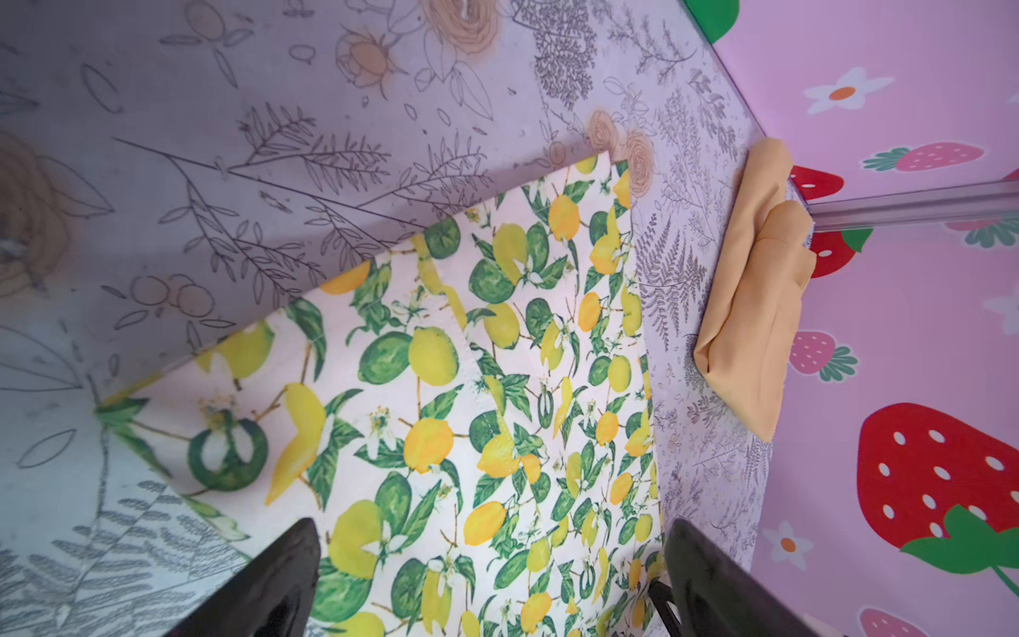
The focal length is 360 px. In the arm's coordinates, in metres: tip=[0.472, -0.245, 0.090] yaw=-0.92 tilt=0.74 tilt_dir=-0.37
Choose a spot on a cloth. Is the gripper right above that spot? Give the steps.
Cloth: at (766, 261)
Going straight down, the gripper lands at: (393, 453)
Error right in the picture ≈ 0.345 m
Error up in the picture ≈ 0.087 m
Picture right, in the arm's axes = (cos(yaw), sin(yaw)) = (cos(-0.92), sin(-0.92)) = (0.606, -0.796)
Picture up, in the arm's axes = (-sin(yaw), cos(yaw)) = (0.796, 0.606)
Move = error right * picture right + error up * picture up = 0.345 * (0.606, -0.796) + 0.087 * (0.796, 0.606) = (0.278, -0.222) m
Goal = tip + move = (0.472, -0.245) + (0.278, -0.222) = (0.750, -0.467) m
Length of the move = sqrt(0.278^2 + (-0.222)^2) = 0.356 m
Lined up (within 0.02 m)? 0.356 >= 0.02, so no
